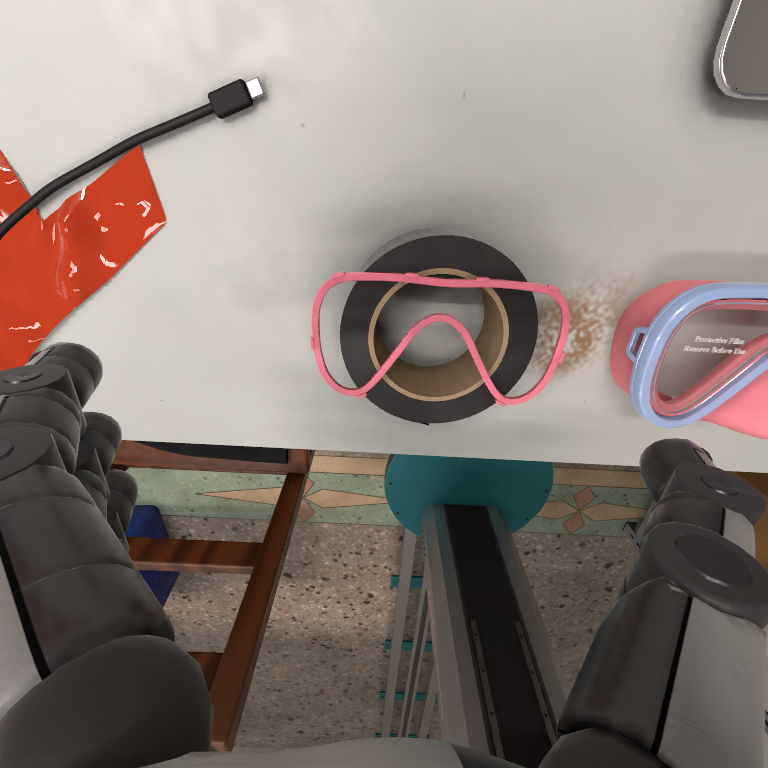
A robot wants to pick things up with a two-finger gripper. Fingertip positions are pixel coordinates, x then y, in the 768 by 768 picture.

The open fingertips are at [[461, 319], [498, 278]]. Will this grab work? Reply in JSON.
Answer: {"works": false, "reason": "too_narrow"}

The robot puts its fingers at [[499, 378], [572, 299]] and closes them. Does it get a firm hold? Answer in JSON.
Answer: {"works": false, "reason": "finger_hits_object"}

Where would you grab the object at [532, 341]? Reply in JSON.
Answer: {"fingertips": [[445, 340], [517, 253]]}

